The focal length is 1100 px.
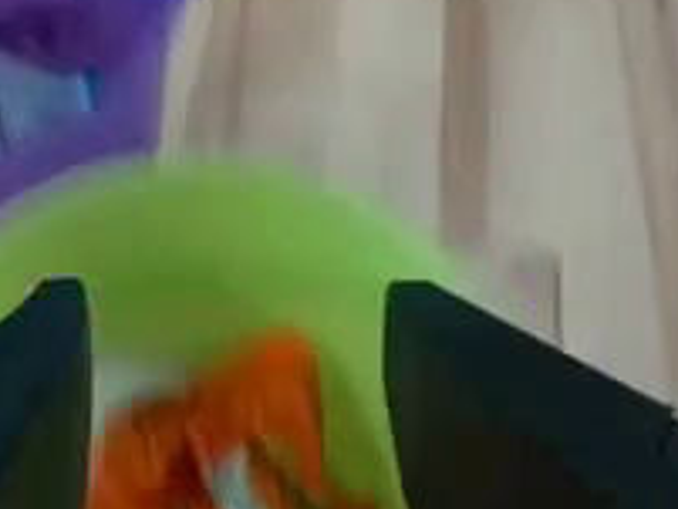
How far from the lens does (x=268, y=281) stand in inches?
12.55

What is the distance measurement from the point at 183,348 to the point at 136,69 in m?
0.09

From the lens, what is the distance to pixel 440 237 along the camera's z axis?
16.51 inches

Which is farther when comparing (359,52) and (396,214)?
(359,52)

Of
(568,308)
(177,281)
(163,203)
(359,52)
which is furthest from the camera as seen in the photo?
(359,52)

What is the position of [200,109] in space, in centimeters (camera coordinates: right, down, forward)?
(-5.7, -5.9, 44.3)

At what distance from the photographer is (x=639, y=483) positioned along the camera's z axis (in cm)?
7.2

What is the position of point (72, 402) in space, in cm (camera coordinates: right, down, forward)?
(-2.2, 1.2, 8.8)

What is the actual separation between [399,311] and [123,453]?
0.23m

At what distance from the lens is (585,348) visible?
0.40 m

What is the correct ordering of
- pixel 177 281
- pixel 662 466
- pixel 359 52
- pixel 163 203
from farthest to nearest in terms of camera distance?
pixel 359 52 → pixel 177 281 → pixel 163 203 → pixel 662 466

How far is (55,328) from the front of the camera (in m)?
0.09

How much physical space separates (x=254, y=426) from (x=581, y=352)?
13.3 cm

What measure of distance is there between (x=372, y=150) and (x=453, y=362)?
0.35m

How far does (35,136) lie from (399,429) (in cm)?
21.3

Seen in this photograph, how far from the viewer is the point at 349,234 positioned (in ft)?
0.96

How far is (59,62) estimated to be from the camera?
0.43m

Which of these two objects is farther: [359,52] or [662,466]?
[359,52]

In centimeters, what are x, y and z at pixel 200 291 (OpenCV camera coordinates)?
(-4.2, 1.1, 32.4)

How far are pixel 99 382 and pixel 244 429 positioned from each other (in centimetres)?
4.6

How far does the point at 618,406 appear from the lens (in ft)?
0.27

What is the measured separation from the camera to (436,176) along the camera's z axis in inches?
17.11

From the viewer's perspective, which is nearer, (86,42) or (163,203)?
(163,203)
